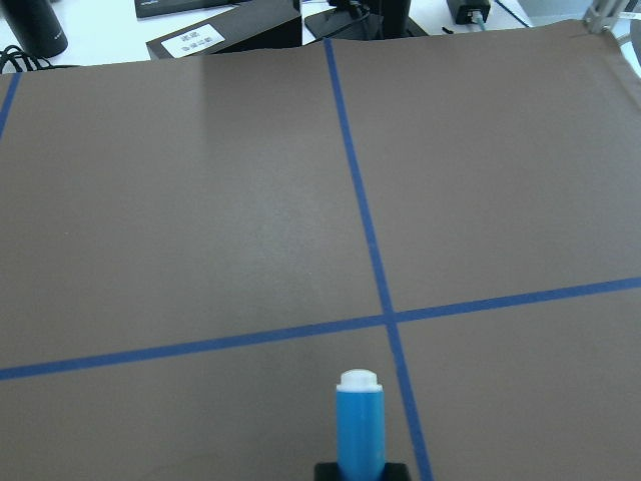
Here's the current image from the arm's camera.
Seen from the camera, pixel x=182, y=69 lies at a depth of 0.597 meters.
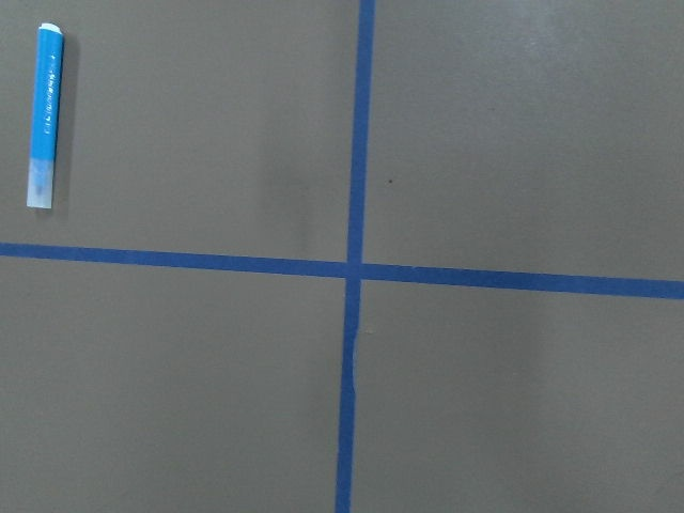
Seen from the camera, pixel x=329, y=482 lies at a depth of 0.315 meters.
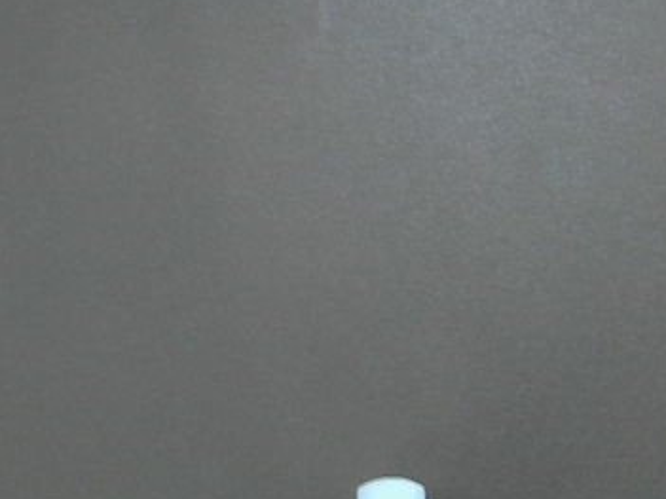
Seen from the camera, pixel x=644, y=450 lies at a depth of 0.164 meters.
